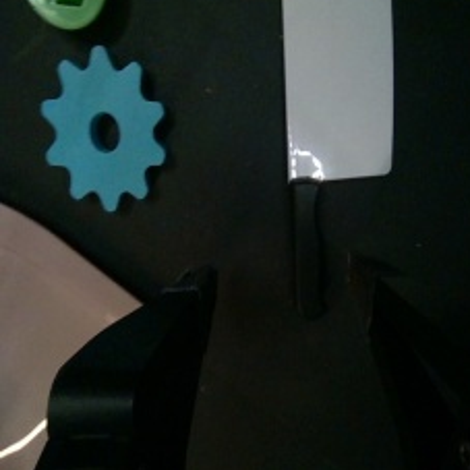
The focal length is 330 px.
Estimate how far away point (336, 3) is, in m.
0.160
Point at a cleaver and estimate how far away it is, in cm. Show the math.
Pixel: (338, 75)
Opposite edges: (288, 144), (390, 140)
Size in pixels = √((390 − 288)² + (144 − 140)²) = 102 px
Real size ≈ 5.4 cm
Distance from the camera = focal length × real size / size in pixels = 330 × 5.4 / 102 = 17.5 cm
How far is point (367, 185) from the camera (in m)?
0.177
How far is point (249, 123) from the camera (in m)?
0.167
